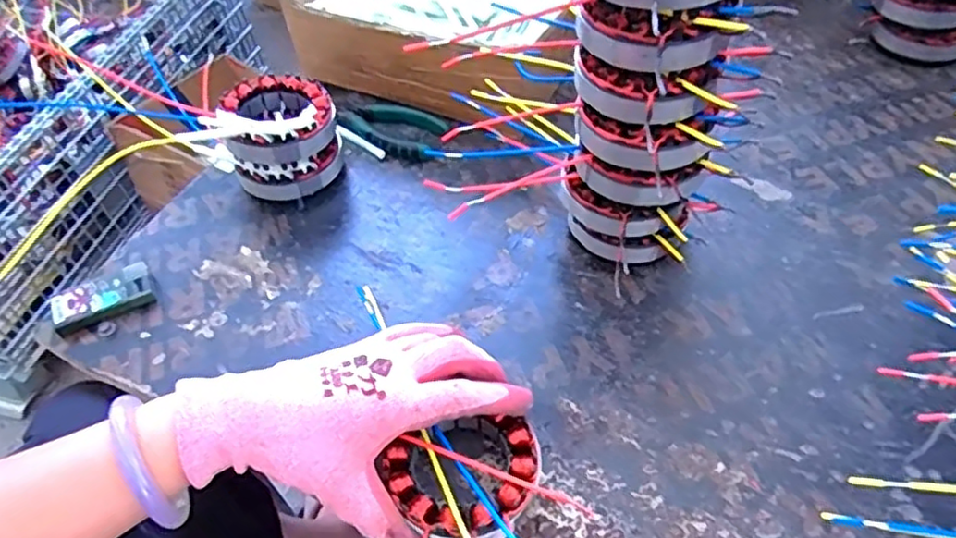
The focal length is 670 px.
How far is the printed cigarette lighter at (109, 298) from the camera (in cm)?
47.6
